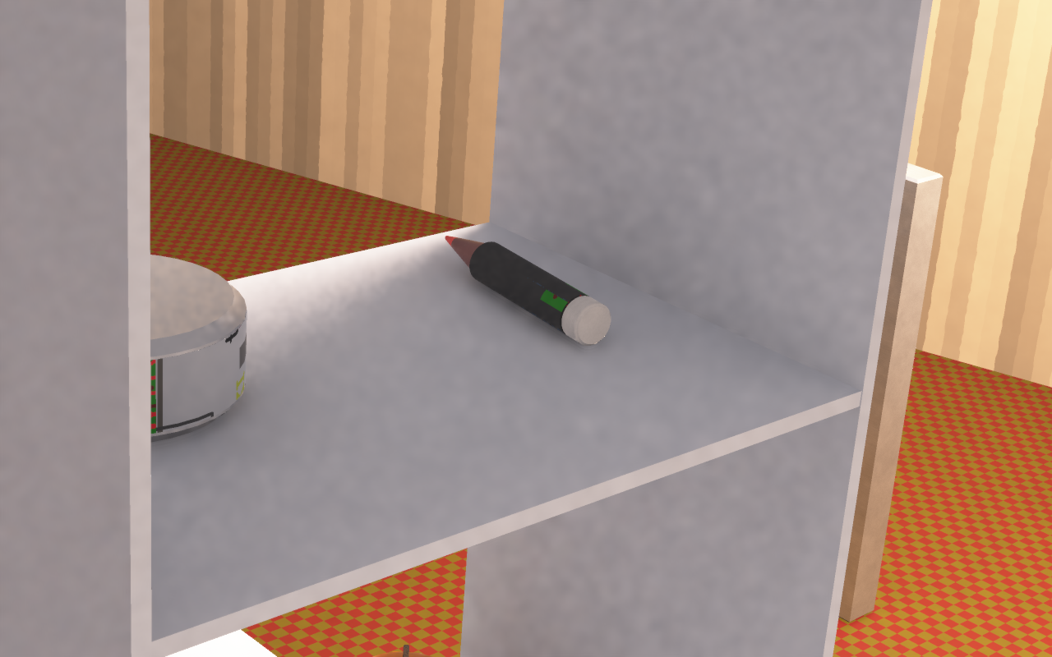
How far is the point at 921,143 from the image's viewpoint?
12.833ft

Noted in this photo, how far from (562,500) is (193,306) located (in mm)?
134

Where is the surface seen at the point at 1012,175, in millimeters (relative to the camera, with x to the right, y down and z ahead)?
(953, -300, 3829)

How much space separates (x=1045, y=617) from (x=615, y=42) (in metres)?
2.514

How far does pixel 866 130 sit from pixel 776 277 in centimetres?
7.1

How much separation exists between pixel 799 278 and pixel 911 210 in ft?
6.902

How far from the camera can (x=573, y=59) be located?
2.510ft

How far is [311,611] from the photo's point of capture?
2.930m

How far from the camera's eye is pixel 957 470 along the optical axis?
11.596 ft

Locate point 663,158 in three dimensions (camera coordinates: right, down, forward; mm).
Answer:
(52, -64, 739)

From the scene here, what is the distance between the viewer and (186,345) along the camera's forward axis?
0.604 meters

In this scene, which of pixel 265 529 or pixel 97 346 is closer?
pixel 97 346

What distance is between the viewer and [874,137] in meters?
0.661

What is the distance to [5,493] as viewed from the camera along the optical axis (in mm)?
541

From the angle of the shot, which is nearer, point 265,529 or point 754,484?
point 265,529

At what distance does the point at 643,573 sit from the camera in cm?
79.7

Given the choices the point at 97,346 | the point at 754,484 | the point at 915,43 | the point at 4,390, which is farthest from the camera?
the point at 754,484

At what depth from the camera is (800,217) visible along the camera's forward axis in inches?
27.28

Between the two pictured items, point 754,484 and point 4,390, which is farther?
point 754,484

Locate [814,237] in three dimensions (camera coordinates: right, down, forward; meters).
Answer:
(0.102, -0.032, 0.690)

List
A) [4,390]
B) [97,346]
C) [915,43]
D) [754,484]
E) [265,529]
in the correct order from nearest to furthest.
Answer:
[97,346] < [4,390] < [265,529] < [915,43] < [754,484]

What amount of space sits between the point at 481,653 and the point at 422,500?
0.320 m

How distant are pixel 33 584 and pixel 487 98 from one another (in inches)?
155.36
